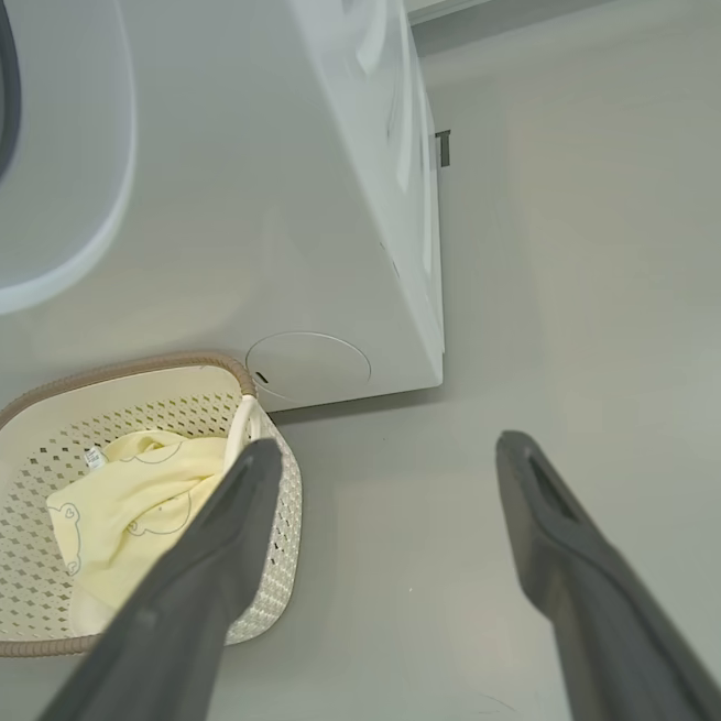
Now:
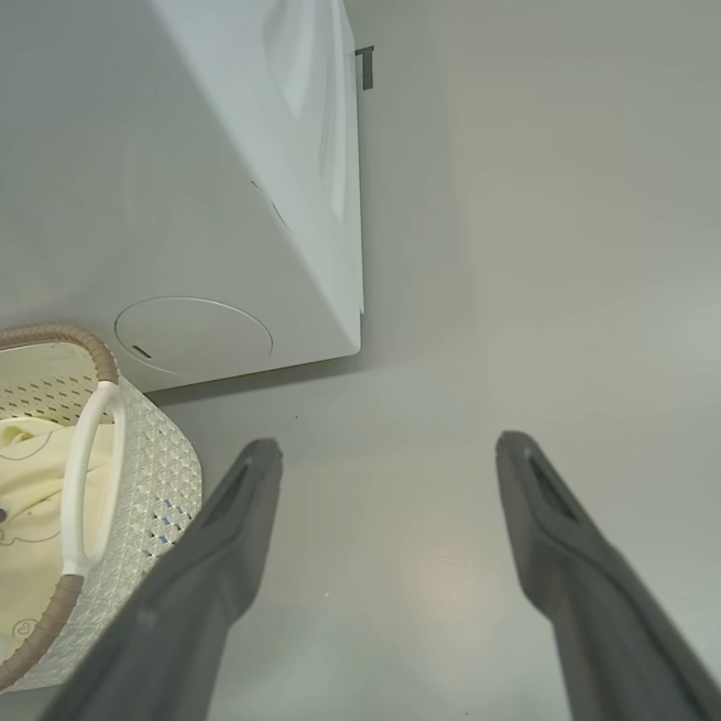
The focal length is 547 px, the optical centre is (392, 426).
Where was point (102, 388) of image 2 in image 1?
[247, 401]
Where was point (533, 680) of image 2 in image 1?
hidden
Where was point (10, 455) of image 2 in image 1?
[146, 459]
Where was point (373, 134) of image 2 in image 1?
[451, 204]
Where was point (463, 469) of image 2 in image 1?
hidden
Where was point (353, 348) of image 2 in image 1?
[437, 381]
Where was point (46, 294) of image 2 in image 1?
[201, 326]
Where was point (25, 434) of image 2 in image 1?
[157, 443]
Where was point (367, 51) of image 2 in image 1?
[444, 134]
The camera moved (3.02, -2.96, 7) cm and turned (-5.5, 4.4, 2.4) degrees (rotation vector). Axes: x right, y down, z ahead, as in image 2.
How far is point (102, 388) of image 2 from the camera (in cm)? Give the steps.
Match in image 1: (247, 401)
Lens distortion: small
With the camera's turn undone = (247, 401) rotated by (5.5, -4.4, -2.4) degrees = (197, 354)
Shift in x = 197 - 102 = 95 px
Pixels from centre = 197 - 392 = -195 px
Depth = (focal length * move right - pixels from centre * move ahead) / shift = (547 * 3.02 - (-195) * 7) / 95 = (1651.94 - (-1365)) / 95 = 3016.94 / 95 = 31.8 cm
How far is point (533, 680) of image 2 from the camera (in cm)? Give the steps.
Match in image 1: hidden, so can't triangulate
Depth ~ 34.4 cm
